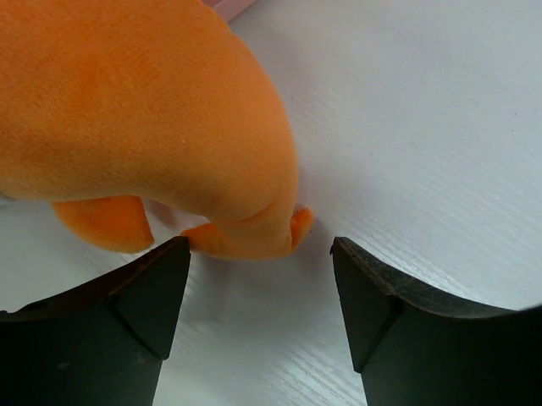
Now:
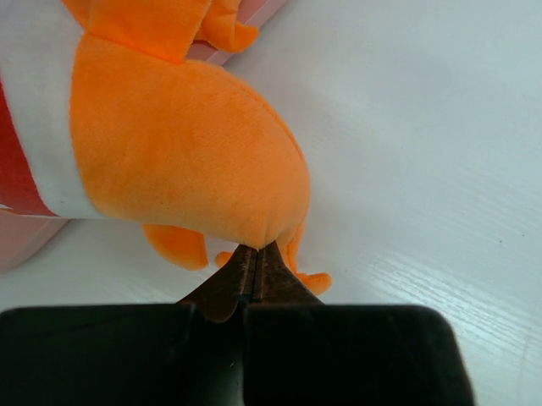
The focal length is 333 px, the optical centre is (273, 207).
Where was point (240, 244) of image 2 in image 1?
on the gripper
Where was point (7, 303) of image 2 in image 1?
out of view
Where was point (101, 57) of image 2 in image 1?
out of view
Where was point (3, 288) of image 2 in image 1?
out of view
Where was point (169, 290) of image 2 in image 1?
hidden
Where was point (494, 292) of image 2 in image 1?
out of view
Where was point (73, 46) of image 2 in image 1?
out of view
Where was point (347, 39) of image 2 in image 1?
out of view
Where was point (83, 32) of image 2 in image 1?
out of view
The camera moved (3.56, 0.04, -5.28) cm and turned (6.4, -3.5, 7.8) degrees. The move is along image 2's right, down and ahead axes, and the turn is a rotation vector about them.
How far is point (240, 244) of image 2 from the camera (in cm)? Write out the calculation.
Same point in image 1: it moves with the camera, so can't triangulate
Estimated depth ≈ 13.0 cm
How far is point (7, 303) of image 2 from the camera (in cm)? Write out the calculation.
Same point in image 1: out of view, so can't triangulate
Estimated depth ≈ 22.5 cm
